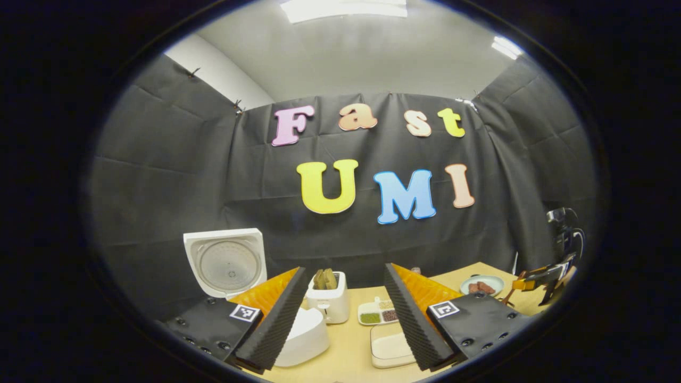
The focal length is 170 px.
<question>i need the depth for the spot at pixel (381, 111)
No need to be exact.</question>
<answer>I'd say 101 centimetres.</answer>
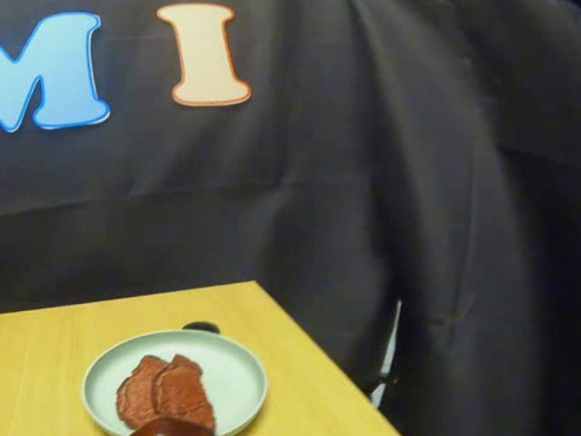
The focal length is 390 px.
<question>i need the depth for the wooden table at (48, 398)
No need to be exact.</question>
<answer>I'd say 31 centimetres.</answer>
